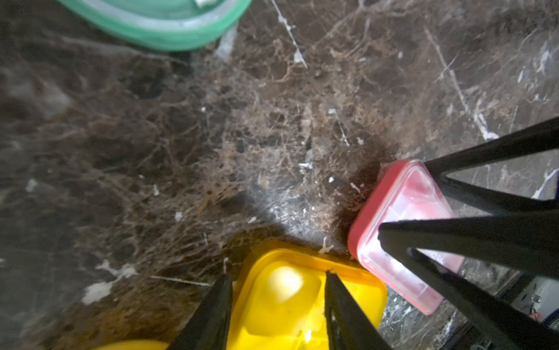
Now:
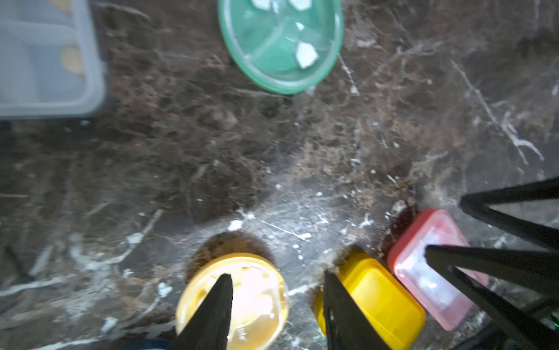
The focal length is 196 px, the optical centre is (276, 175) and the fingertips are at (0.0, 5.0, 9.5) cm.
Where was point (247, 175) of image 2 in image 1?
[111, 203]
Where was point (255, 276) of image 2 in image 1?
out of view
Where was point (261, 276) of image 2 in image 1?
out of view
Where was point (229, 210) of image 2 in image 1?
[79, 268]
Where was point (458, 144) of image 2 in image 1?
[431, 139]
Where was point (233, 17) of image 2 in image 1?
out of view
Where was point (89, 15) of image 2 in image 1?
out of view
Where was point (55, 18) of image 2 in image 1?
out of view
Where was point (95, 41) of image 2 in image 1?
out of view
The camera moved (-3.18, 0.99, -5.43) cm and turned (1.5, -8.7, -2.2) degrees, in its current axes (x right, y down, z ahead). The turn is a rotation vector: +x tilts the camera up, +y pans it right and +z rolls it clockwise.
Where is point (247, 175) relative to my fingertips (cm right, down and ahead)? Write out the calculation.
In image 1: (111, 203)
Lens distortion: small
Corrected for the turn = (111, 203) rotated by (-1.5, 8.7, 2.2) degrees = (155, 200)
Parallax in x = 155 - 247 = -92 px
Pixels from centre = 155 - 276 = -121 px
Depth = (focal length * move right - pixels from centre * move ahead) / parallax = (196 * (-3.18) - (-121) * (-5.43)) / (-92) = (-623.28 - 657.03) / (-92) = -1280.31 / (-92) = 13.9 cm
Right of the camera = (x - centre x) * depth / focal length = (247 - 276) * 13.9 / 196 = -2.1 cm
Down from the camera = (y - centre y) * depth / focal length = (175 - 175) * 13.9 / 196 = 0.0 cm
Offset = (right, down, depth) - fingertips = (-2.1, 0.0, 13.9) - (0.0, 5.0, 9.5) = (-2.1, -5.0, 4.4) cm
If I closed now, would that point be between the fingertips? no
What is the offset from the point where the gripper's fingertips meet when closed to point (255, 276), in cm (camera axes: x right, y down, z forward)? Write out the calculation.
In image 1: out of view, so can't triangulate
Depth: about 13.7 cm
Right of the camera: about -1.5 cm
Down from the camera: about 6.6 cm
Offset = (right, down, depth) - fingertips = (-1.5, 6.6, 13.7) - (0.0, 5.0, 9.5) = (-1.5, 1.6, 4.2) cm
If I closed now, would that point be between the fingertips? no
